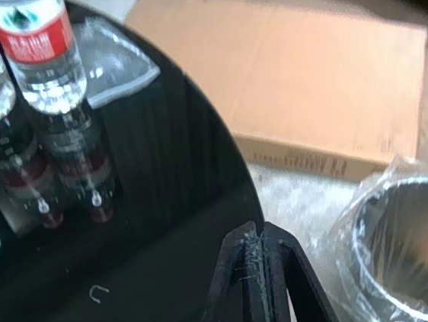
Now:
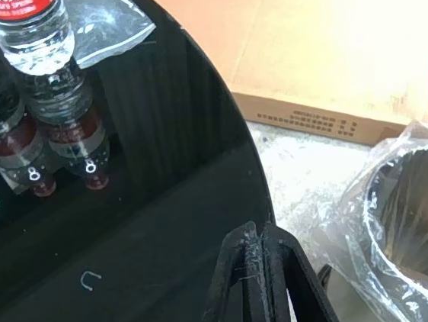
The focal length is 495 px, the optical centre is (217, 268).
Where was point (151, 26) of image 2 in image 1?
[156, 71]
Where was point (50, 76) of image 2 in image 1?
[64, 115]
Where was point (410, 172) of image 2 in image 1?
[396, 203]
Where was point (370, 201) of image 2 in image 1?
[358, 229]
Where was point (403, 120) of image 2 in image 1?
[389, 158]
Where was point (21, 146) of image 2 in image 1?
[33, 178]
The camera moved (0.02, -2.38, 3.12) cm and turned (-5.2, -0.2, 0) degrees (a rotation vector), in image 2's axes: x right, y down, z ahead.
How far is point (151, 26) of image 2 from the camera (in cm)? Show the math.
Same point in image 1: (156, 71)
Lens distortion: small
Corrected for the turn = (156, 71) rotated by (5.2, 0.2, 0) degrees = (155, 17)
Disparity in y = 17 - 26 = -9 px, too small to triangulate
Estimated depth ~ 47.3 cm
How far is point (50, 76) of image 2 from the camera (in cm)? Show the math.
Same point in image 1: (64, 115)
Lens distortion: small
Corrected for the turn = (64, 115) rotated by (5.2, 0.2, 0) degrees = (61, 64)
Disparity in y = 64 - 76 = -12 px
Pixels from centre = 64 - 268 = -204 px
Depth = (focal length * move down - pixels from centre * move ahead) / disparity = (495 * (-2.38) - (-204) * 3.12) / (-12) = (-1178.1 - (-636.48)) / (-12) = -541.62 / (-12) = 45.1 cm
